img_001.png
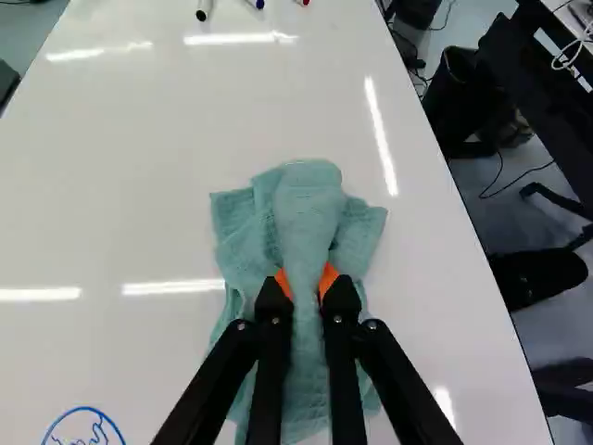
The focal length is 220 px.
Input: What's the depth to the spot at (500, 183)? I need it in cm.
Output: Depth: 120.5 cm.
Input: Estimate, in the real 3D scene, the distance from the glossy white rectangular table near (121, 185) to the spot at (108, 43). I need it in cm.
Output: That's roughly 29.7 cm.
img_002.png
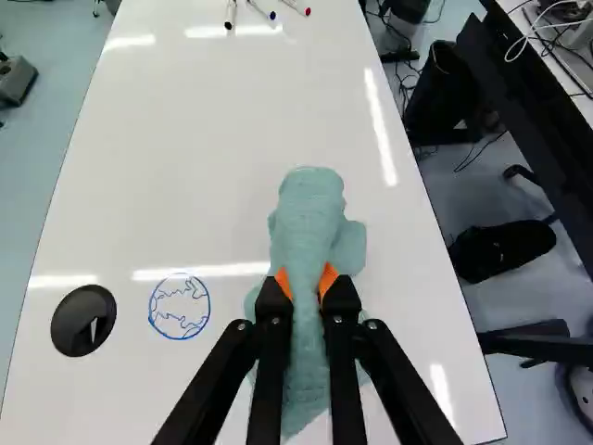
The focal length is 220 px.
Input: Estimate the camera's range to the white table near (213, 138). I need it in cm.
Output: Its depth is about 38.5 cm.
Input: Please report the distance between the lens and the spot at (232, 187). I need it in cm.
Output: Looks like 35.4 cm.
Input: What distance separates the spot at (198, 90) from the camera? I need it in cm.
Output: Depth: 42.4 cm.
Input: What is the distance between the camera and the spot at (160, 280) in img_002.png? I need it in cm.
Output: It's about 30.3 cm away.
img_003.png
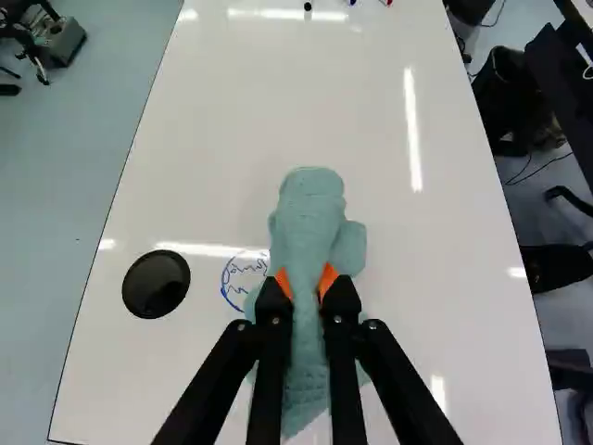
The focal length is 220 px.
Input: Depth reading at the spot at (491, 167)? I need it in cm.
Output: 35.8 cm.
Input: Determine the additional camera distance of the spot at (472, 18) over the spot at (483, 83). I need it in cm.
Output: Something like 29.3 cm.
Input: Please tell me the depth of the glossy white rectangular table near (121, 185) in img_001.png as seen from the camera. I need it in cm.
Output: Somewhere near 25.0 cm.
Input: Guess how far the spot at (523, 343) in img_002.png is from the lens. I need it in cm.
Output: It's roughly 78.0 cm from the lens.
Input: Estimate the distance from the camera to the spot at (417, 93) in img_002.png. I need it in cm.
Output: The depth is 122.0 cm.
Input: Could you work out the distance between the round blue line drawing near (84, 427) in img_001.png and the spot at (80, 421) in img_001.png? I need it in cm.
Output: Roughly 0.7 cm in a straight line.
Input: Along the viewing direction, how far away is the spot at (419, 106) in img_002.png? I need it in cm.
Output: It's about 123.1 cm away.
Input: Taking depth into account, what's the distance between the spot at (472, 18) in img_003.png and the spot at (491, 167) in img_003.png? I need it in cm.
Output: Best guess: 176.9 cm.
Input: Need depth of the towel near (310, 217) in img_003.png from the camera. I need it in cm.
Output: 16.0 cm or so.
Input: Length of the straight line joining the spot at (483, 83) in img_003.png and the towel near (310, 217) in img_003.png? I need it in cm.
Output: roughly 143.1 cm
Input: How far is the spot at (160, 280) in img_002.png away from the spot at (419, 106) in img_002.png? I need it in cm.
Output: That's roughly 146.9 cm.
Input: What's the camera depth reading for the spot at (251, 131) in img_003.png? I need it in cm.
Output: 37.4 cm, roughly.
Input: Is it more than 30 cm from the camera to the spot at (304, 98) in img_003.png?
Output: Yes
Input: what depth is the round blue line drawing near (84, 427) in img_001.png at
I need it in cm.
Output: About 16.9 cm.
